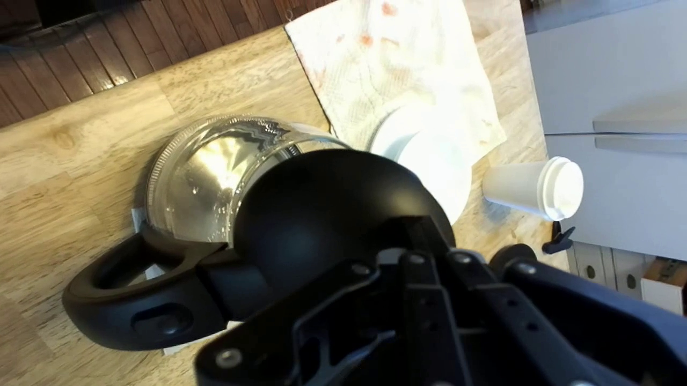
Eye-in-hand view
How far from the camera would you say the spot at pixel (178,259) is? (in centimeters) The depth is 24.8 cm.
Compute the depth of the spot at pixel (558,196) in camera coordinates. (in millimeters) 532 mm or so.
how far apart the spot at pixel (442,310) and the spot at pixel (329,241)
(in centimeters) I get 8.3 cm.
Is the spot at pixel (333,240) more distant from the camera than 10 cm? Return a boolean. true
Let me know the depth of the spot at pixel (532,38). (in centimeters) Approximately 130.1 cm.
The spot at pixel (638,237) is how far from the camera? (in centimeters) 139.8 cm or so.
